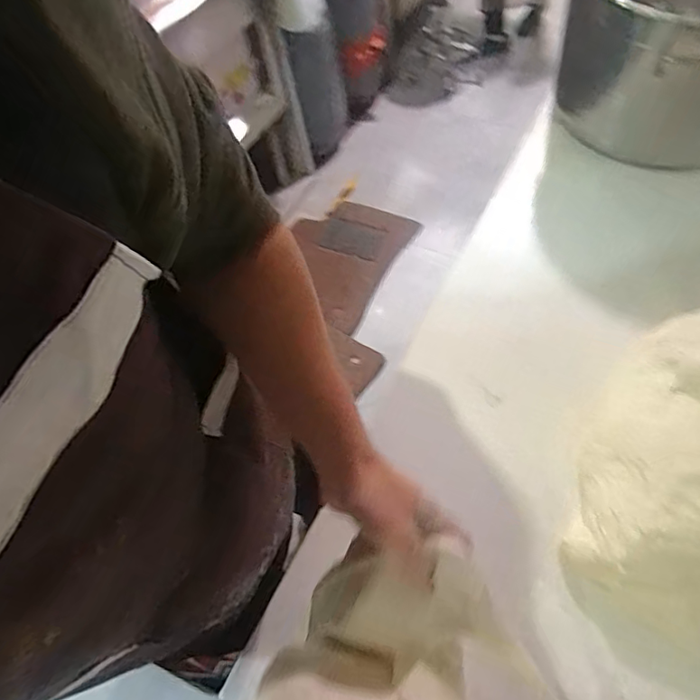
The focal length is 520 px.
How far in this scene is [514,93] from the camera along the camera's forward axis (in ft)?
8.276

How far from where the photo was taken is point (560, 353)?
0.689 meters

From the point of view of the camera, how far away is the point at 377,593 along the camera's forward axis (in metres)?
0.420

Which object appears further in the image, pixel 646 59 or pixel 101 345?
pixel 646 59

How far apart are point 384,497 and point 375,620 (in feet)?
0.378

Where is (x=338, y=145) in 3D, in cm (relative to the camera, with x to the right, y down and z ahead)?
(-2.6, -87.6, 241.5)

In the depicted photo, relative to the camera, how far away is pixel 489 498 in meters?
0.617

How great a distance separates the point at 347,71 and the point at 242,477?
7.665ft

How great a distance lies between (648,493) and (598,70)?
73.3 centimetres

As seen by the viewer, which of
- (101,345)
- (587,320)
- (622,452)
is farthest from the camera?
(587,320)

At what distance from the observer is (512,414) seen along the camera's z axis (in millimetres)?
660

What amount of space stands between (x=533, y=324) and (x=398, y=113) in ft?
6.911

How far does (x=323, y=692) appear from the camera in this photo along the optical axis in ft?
1.245

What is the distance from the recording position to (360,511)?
402mm

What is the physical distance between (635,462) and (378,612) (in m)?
0.332

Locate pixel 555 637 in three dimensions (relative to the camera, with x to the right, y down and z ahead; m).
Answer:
(0.215, 0.300, 0.492)

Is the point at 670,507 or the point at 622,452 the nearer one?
the point at 670,507

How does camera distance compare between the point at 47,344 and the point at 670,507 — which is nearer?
the point at 47,344

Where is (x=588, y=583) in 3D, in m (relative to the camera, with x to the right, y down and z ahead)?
(0.257, 0.252, 0.508)

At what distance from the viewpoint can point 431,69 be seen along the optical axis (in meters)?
2.542

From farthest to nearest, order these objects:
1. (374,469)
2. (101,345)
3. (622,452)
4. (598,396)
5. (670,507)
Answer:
1. (598,396)
2. (622,452)
3. (670,507)
4. (374,469)
5. (101,345)

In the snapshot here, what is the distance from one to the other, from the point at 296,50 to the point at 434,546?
214.5 cm

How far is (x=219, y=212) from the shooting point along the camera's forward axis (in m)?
0.362
